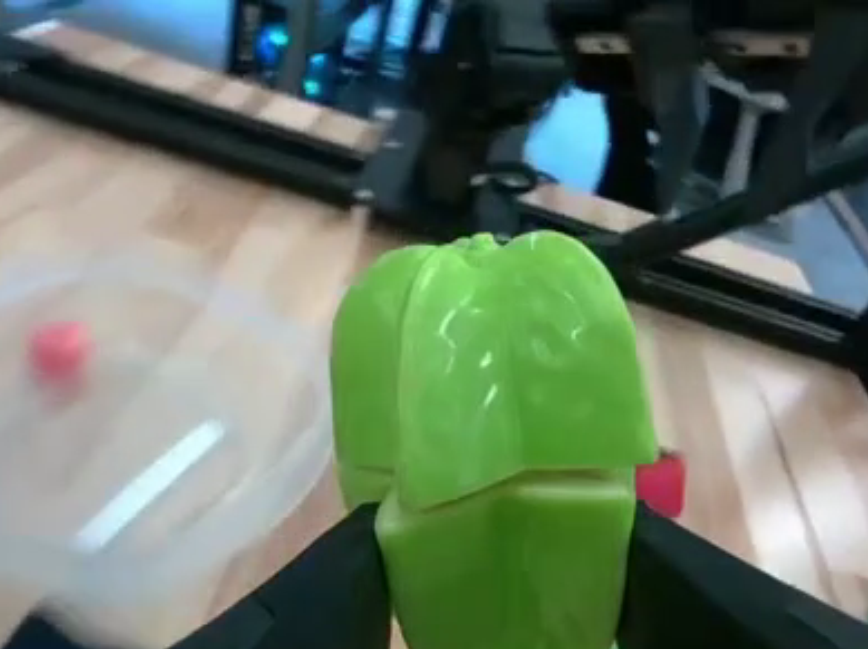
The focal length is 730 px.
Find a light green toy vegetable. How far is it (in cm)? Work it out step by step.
Location: (489, 386)
Opposite edges: (382, 503), (651, 460)
Size in the image = √((651 - 382)² + (503 - 460)²) = 272 px
Physical size ≈ 3.5 cm
Distance = focal length × physical size / size in the image = 730 × 3.5 / 272 = 9.4 cm
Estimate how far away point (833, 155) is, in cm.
48.9
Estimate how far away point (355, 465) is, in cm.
10.4
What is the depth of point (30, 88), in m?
0.56
